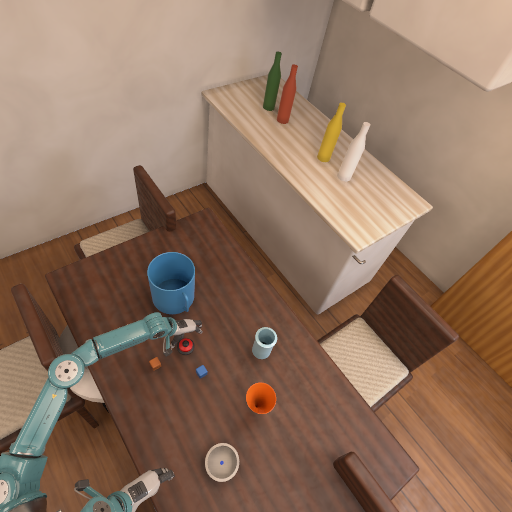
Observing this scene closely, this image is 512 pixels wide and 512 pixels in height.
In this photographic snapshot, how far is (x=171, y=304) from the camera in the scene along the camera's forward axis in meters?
1.487

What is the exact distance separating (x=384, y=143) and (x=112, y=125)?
6.041 ft

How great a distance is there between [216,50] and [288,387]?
78.55 inches

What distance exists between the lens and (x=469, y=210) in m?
2.387

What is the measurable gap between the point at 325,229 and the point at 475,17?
1.101 metres

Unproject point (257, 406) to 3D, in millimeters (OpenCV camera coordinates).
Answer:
(6, 555, 1386)

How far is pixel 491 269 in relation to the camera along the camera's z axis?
220.8cm

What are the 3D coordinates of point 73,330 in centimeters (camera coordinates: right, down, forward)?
(-71.2, 29.1, 146.6)

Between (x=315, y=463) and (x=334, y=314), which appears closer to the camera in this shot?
(x=315, y=463)

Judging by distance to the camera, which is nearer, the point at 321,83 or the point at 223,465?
the point at 223,465

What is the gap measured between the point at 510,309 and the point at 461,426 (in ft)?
2.486

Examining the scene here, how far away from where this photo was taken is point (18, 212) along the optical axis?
7.558 feet

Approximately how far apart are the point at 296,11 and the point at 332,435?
97.94 inches

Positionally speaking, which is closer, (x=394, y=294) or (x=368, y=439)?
(x=368, y=439)

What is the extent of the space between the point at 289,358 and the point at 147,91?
5.717ft

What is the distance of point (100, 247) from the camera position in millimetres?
1987

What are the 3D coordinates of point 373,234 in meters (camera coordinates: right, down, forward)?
(0.602, -0.110, 1.923)

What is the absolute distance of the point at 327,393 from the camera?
146.0 centimetres

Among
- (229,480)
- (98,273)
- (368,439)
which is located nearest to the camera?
(229,480)

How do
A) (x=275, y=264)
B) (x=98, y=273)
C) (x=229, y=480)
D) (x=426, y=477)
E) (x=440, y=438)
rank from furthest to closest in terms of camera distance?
1. (x=275, y=264)
2. (x=440, y=438)
3. (x=426, y=477)
4. (x=98, y=273)
5. (x=229, y=480)

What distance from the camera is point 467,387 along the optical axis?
240.6 centimetres

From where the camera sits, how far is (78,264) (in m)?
1.637

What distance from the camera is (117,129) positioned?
229.2 cm
